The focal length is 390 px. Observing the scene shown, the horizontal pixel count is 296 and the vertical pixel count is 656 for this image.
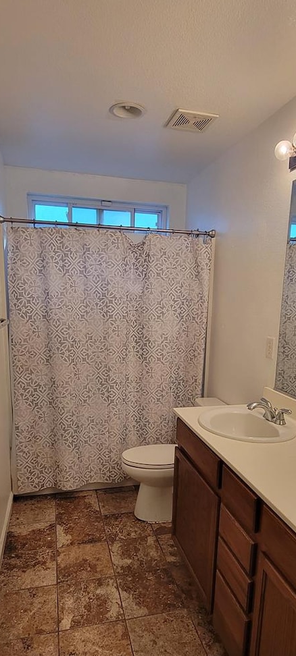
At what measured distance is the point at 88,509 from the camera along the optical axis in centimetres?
245

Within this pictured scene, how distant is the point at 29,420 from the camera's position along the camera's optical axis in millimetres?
2540

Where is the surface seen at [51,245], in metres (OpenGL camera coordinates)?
(-0.60, 0.49, -2.53)

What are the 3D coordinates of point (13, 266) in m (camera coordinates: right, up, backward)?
(-0.81, 0.36, -2.47)

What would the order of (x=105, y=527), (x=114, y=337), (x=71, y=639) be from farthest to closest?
(x=114, y=337) → (x=105, y=527) → (x=71, y=639)

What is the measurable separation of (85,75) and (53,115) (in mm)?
429

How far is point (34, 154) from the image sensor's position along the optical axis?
107 inches

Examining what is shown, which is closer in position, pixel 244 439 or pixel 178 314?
pixel 244 439

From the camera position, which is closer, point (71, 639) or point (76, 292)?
point (71, 639)

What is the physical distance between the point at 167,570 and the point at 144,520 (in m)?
0.47

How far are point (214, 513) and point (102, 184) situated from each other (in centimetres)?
254

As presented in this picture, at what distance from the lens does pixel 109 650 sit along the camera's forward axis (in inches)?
54.5

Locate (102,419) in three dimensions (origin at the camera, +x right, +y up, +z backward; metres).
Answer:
(-0.32, -0.65, -2.66)

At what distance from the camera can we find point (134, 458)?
2.24m

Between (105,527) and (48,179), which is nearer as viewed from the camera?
(105,527)

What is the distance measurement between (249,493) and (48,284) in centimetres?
183

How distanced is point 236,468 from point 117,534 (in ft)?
4.13

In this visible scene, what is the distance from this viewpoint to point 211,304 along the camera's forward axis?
2.77 m

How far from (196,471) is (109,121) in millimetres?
1808

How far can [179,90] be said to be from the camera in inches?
72.6

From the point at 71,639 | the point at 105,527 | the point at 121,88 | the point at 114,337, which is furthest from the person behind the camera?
the point at 114,337

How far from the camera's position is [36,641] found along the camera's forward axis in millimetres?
1426

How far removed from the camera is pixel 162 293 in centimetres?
270
